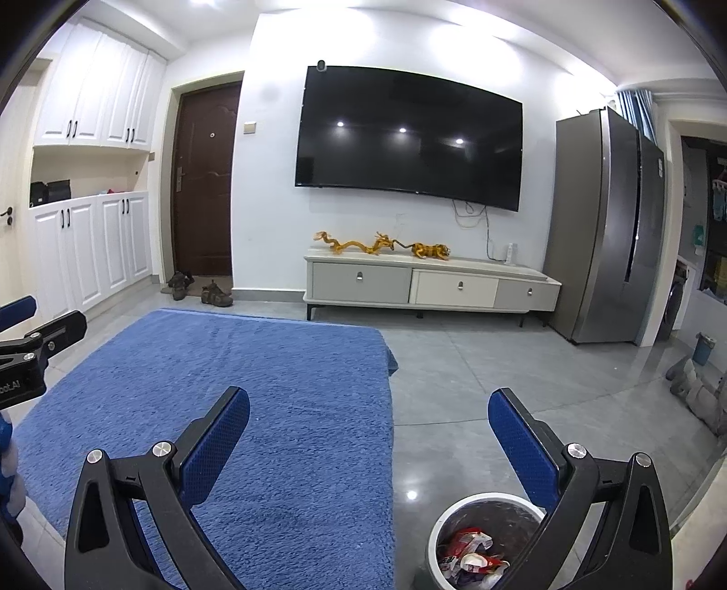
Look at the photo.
farther item, point [523, 207] vs the bare grey floor @ [477, 386]: point [523, 207]
the trash bin @ [459, 513] vs point [541, 417] closest: trash bin @ [459, 513]
point [296, 135] depth (m): 1.55
deeper of point [153, 197] and point [504, 95]: point [153, 197]
distance between the trash bin @ [459, 513] and the bare grey floor @ [477, 386] (m): 0.85
